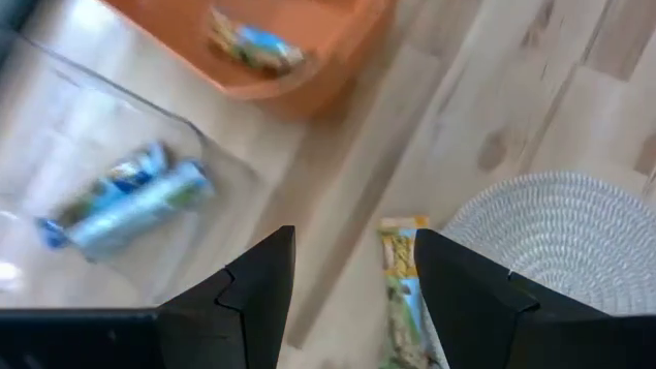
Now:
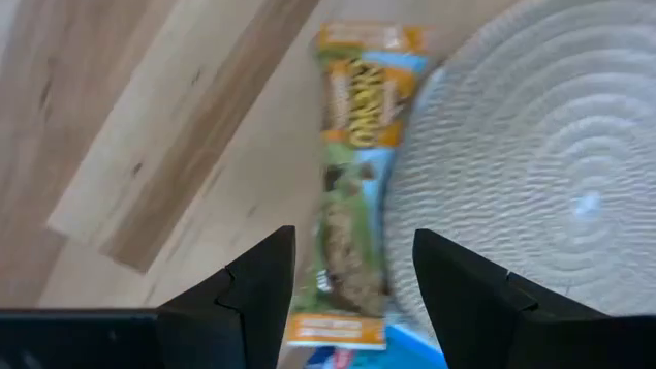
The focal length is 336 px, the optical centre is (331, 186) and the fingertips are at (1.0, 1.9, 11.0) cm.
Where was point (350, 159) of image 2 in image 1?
[397, 283]
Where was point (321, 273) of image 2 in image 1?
[391, 348]
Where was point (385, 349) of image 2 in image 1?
out of view
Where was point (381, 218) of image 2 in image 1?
[420, 315]
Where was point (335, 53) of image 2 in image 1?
[386, 232]
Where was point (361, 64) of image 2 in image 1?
[397, 238]
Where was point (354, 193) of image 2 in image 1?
[402, 301]
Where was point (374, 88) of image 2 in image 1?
[405, 248]
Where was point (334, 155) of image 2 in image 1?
[390, 281]
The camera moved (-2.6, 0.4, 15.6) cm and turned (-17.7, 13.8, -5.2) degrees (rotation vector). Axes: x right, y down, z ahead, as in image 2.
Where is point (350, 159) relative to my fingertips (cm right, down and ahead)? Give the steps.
In image 1: (397, 283)
Lens distortion: small
With the camera's turn undone = (397, 283) rotated by (17.7, -13.8, 5.2) degrees = (310, 177)
Shift in x = 310 − 350 = -40 px
Pixels from centre = 310 − 331 = -21 px
Depth = (focal length × move right − pixels from centre × move ahead) ÷ shift = (336 × (-2.6) − (-21) × 15.6) ÷ (-40) = (-873.6 − (-327.6)) ÷ (-40) = -546 ÷ (-40) = 13.7 cm
Right of the camera = (x − centre x) × depth ÷ focal length = (350 − 331) × 13.7 ÷ 336 = 0.8 cm
Down from the camera = (y − centre y) × depth ÷ focal length = (159 − 186) × 13.7 ÷ 336 = -1.1 cm
From the fingertips = (right, down, depth) − fingertips = (0.8, -1.1, 13.7) − (1.0, 1.9, 11.0) = (-0.2, -3.0, 2.7) cm
Would the fingertips close on that exact spot? no
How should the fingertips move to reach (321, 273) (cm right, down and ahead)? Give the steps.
In image 1: (391, 348)
Lens distortion: small
With the camera's turn undone = (391, 348) rotated by (17.7, -13.8, 5.2) degrees = (298, 233)
Shift in y = 233 − 273 = -40 px
Pixels from centre = 233 − 186 = 47 px
Depth = (focal length × move down − pixels from centre × move ahead) ÷ shift = (336 × 0.4 − 47 × 15.6) ÷ (-40) = (134.4 − 733.2) ÷ (-40) = -598.8 ÷ (-40) = 15.0 cm
Right of the camera = (x − centre x) × depth ÷ focal length = (321 − 331) × 15.0 ÷ 336 = -0.4 cm
Down from the camera = (y − centre y) × depth ÷ focal length = (273 − 186) × 15.0 ÷ 336 = 3.9 cm
From the fingertips = (right, down, depth) − fingertips = (-0.4, 3.9, 15.0) − (1.0, 1.9, 11.0) = (-1.4, 2.0, 4.0) cm
Would the fingertips close on that exact spot? no
